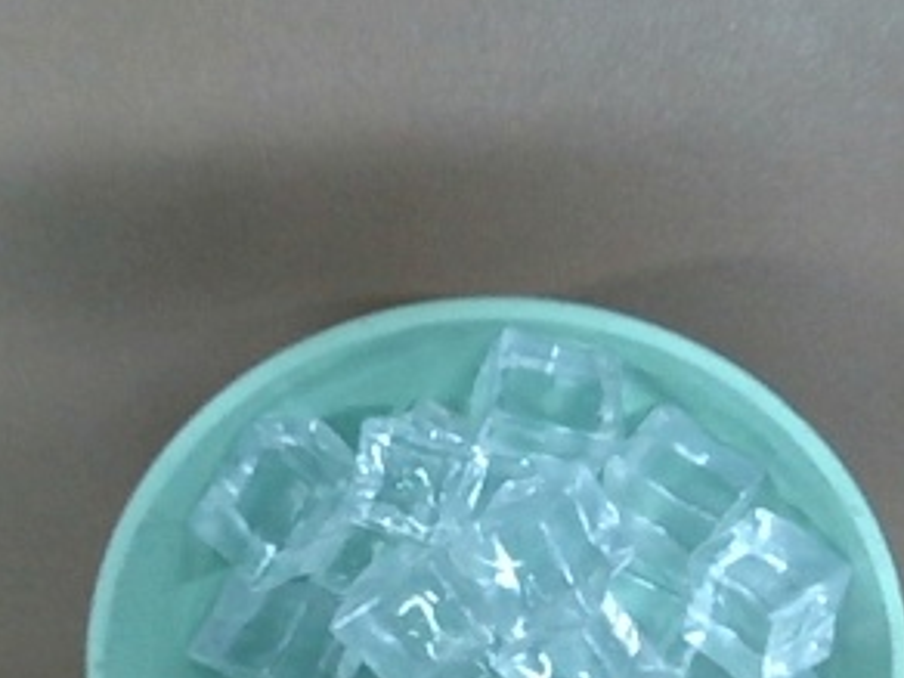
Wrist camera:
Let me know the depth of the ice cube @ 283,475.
approximately 0.201 meters
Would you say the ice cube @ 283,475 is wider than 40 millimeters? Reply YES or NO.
NO
